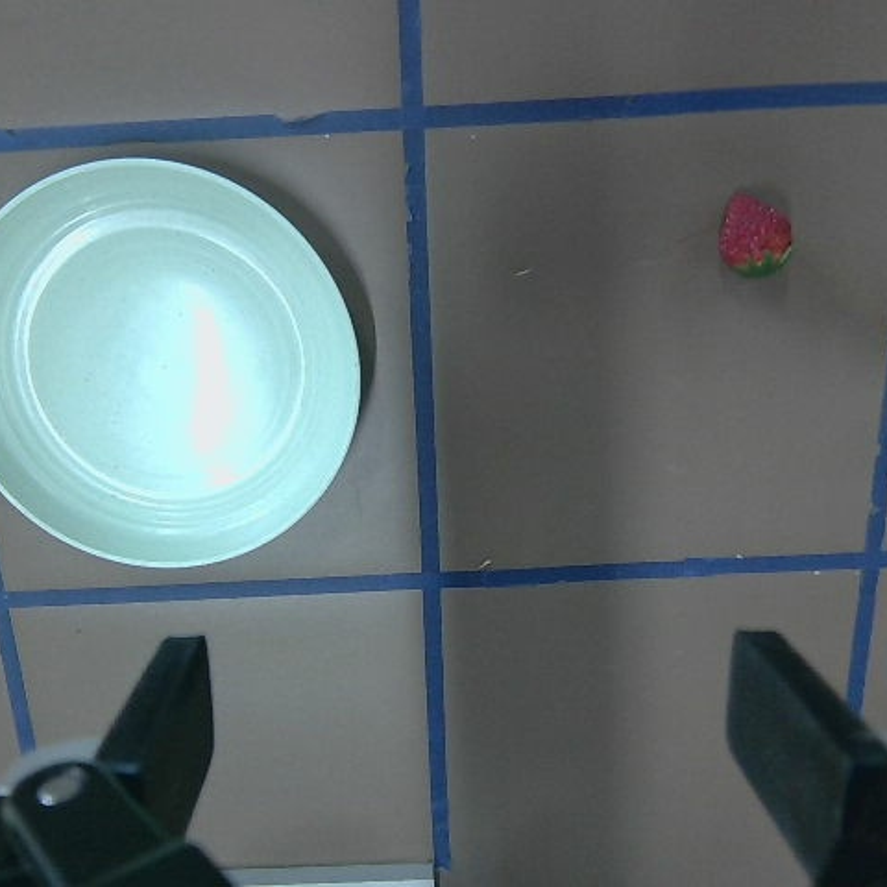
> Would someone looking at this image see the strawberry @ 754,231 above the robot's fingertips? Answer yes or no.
yes
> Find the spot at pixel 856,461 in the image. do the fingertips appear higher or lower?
lower
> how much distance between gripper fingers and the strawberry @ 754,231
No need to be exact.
0.31 m
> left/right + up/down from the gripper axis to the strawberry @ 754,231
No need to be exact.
right: 0.14 m and up: 0.08 m
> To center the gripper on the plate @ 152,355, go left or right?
left
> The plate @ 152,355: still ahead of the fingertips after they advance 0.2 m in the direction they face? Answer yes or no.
yes
